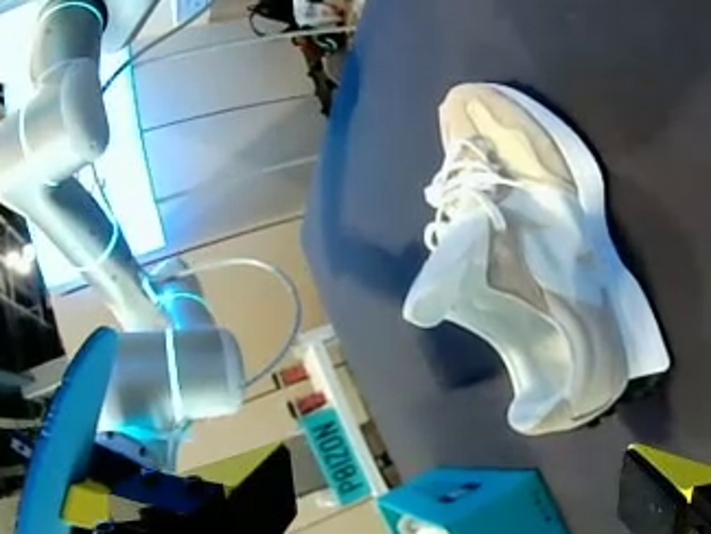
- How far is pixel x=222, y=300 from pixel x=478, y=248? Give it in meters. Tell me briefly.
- 2.16 meters or so.
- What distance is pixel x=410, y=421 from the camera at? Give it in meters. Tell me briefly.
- Roughly 0.88 meters from the viewpoint.
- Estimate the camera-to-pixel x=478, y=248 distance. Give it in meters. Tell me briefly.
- Maybe 0.28 meters.
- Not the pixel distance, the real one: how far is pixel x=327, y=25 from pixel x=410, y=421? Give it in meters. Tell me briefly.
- I'd say 2.30 meters.
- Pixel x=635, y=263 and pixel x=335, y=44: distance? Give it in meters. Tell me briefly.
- Estimated: 2.67 meters.
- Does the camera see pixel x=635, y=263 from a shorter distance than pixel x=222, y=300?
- yes
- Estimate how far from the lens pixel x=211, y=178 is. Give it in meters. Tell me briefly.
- Looks like 2.49 meters.
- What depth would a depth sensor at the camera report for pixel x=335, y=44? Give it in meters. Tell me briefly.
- Approximately 2.58 meters.
